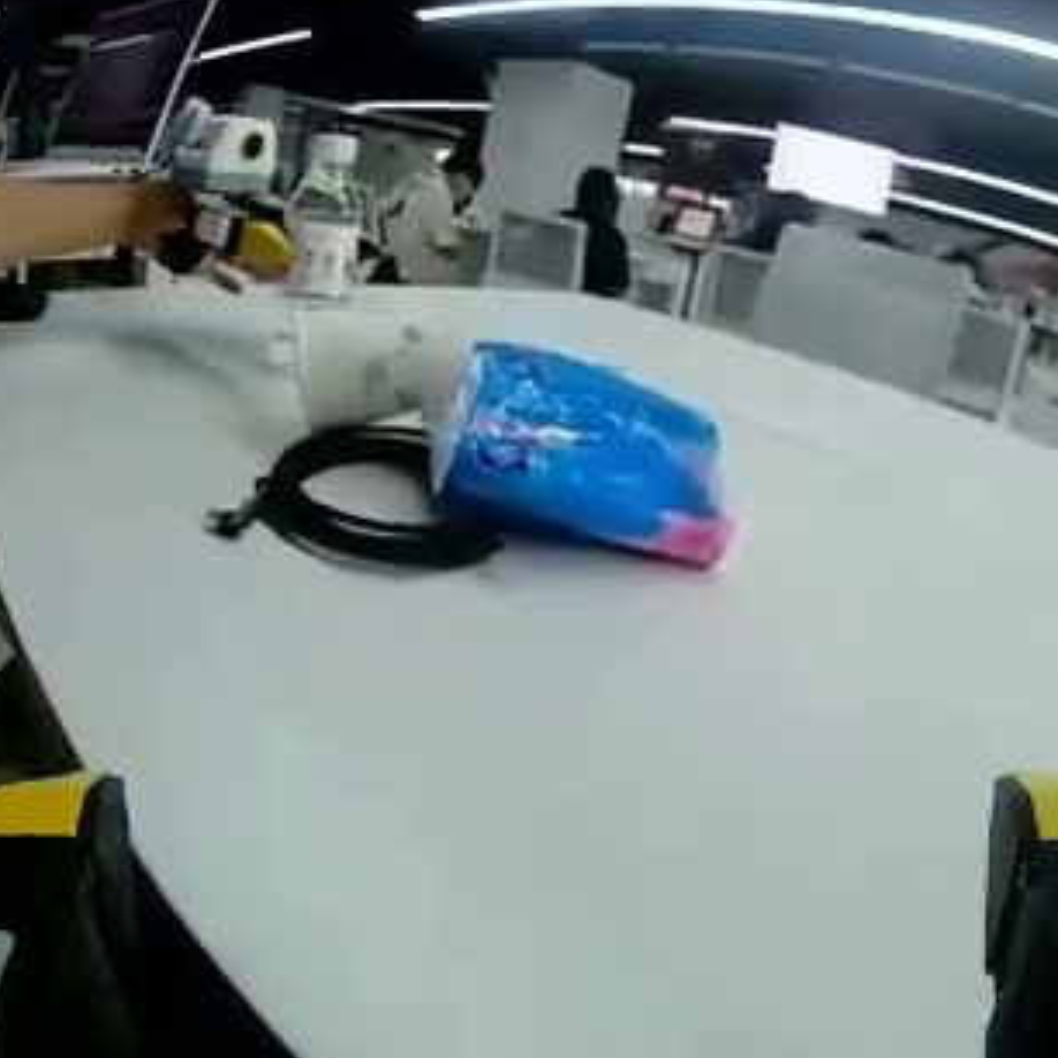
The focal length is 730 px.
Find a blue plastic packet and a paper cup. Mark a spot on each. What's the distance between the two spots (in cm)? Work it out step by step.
Blue plastic packet: pixel (551, 440), depth ~ 32.3 cm
Paper cup: pixel (375, 364), depth ~ 37.1 cm
Offset across the image ~ 10.0 cm
Depth offset = 37.1 - 32.3 = 4.8 cm
Total distance = sqrt(offset across the image**2 + depth offset**2) = sqrt(10.0**2 + 4.8**2) = 11.1 cm
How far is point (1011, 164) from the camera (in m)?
4.458
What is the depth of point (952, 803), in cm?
19.7
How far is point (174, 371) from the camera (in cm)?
48.2
